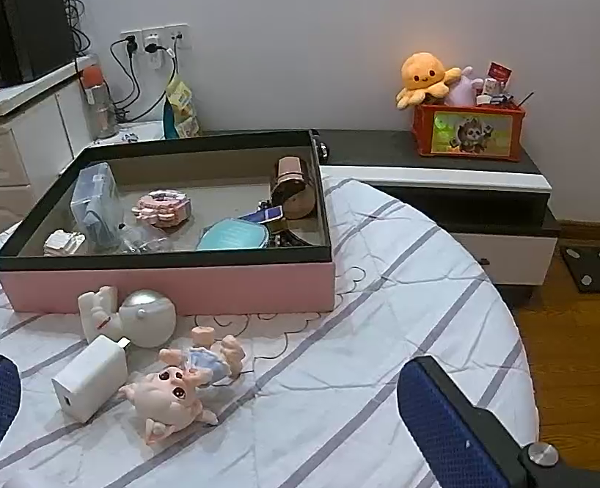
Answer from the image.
- From where this photo was taken, how far away is the surface at x=48, y=350? Answer in m. Leave out the unit.
= 0.31
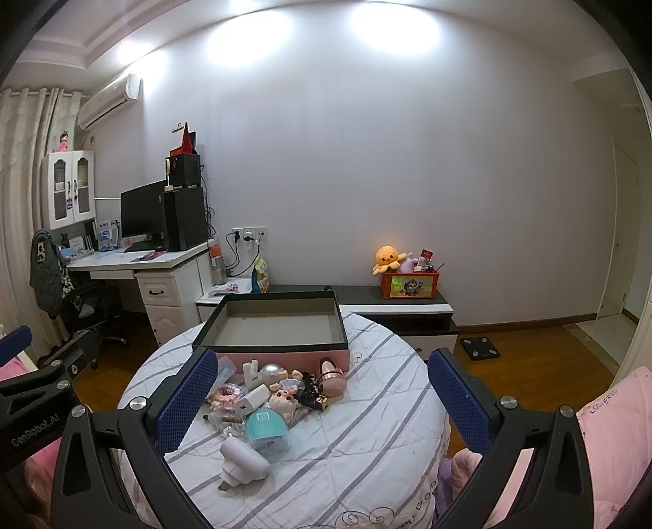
- From where this photo was taken, how far away is the surface at x=429, y=231? Answer in m. Leave out the unit.
= 1.48
